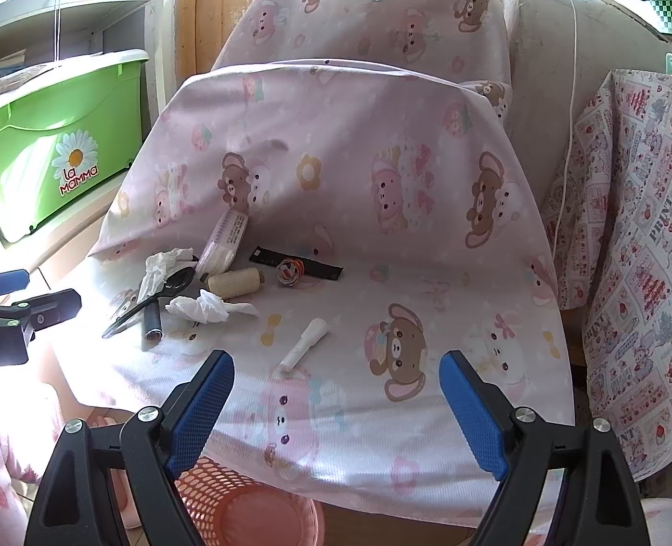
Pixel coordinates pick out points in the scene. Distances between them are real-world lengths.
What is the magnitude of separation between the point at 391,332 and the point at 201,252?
0.231 metres

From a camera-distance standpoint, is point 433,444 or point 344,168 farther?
point 344,168

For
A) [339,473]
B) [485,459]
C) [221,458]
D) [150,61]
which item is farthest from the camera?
[150,61]

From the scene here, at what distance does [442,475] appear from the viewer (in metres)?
0.146

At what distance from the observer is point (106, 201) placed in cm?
44.2

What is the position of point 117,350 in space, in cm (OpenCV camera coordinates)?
(-19.6, 6.9, 20.6)

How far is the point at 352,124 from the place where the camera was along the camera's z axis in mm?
237

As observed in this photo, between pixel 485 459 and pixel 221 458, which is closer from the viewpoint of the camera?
pixel 485 459

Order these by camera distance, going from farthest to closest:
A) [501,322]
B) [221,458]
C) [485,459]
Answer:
[501,322] > [221,458] > [485,459]

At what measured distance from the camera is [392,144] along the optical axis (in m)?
0.241

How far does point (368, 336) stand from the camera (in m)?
0.240

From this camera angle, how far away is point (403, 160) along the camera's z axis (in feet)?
0.818

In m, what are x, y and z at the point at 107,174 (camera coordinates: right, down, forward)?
(-0.492, -0.211, 0.469)

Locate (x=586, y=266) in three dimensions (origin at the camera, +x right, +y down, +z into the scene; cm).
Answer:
(33.5, -0.9, 29.1)

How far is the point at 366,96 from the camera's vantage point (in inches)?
8.65

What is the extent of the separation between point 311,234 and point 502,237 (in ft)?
0.680

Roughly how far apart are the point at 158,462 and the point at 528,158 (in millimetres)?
532

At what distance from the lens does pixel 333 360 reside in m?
0.220

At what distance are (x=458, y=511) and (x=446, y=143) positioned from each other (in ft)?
0.941

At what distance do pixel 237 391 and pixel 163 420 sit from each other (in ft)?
0.442

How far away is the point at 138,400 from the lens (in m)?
0.184

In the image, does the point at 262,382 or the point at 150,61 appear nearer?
the point at 262,382

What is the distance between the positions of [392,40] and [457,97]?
235 millimetres
